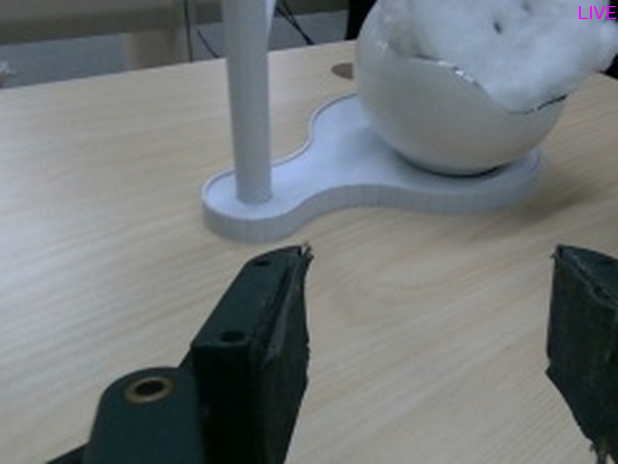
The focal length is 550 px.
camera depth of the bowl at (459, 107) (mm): 289
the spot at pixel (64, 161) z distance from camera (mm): 371
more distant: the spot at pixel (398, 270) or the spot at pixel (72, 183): spot at pixel (72, 183)
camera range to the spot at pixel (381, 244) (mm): 306
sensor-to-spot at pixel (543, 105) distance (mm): 302
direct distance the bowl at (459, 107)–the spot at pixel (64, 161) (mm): 247
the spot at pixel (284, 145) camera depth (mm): 399
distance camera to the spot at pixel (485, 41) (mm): 299
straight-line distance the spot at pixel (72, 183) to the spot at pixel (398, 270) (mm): 201
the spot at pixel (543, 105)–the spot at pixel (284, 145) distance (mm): 179
